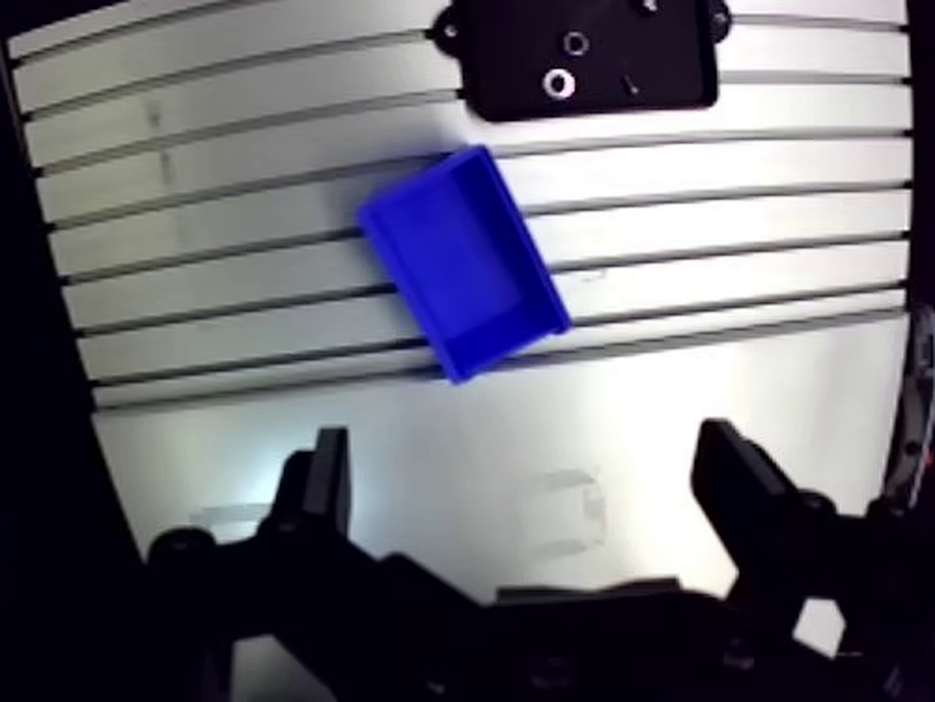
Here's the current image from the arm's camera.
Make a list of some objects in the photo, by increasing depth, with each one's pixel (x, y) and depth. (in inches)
- small metal screw: [575, 43]; 19.8 in
- black tray: [519, 58]; 20.1 in
- blue plastic bin: [458, 249]; 22.6 in

